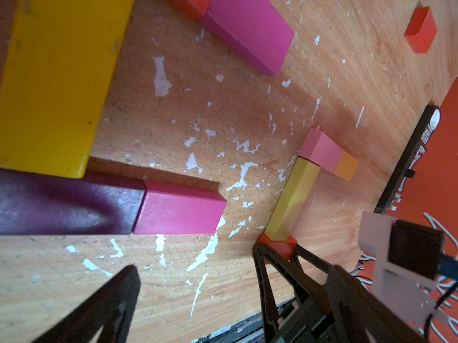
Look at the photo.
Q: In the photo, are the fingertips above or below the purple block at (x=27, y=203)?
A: below
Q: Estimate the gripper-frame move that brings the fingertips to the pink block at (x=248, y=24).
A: right by 0.9 cm; up by 10.6 cm; forward by 6.7 cm
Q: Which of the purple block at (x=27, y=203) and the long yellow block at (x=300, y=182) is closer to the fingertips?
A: the purple block
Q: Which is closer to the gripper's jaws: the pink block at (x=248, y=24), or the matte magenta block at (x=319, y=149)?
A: the pink block
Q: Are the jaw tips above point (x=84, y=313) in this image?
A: yes
